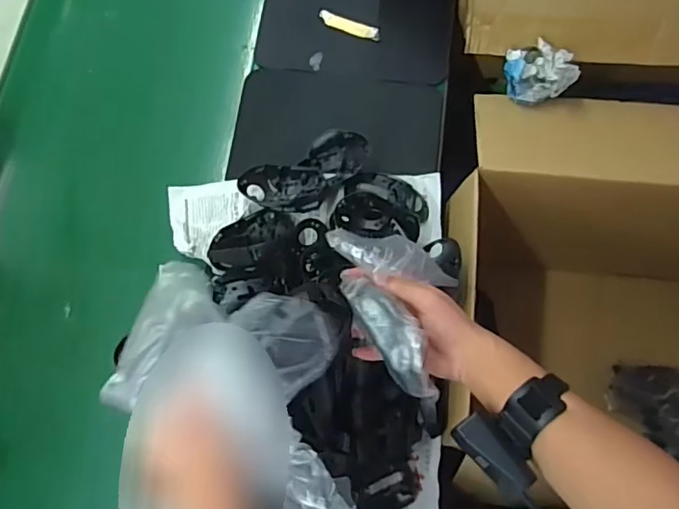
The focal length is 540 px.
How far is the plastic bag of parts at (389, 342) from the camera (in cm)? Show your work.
Edges: (343, 272), (429, 396)
Physical size ≈ 13.2 cm
Apparent size = √((429 − 343)² + (396 − 272)²) = 151 px
Distance from the camera = focal length × physical size / apparent size = 540 × 13.2 / 151 = 47.2 cm
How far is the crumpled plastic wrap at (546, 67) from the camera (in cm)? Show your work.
Edges: (503, 71), (580, 71)
Physical size ≈ 11.0 cm
Apparent size = 580 − 503 = 77 px
Distance from the camera = focal length × physical size / apparent size = 540 × 11.0 / 77 = 77.1 cm
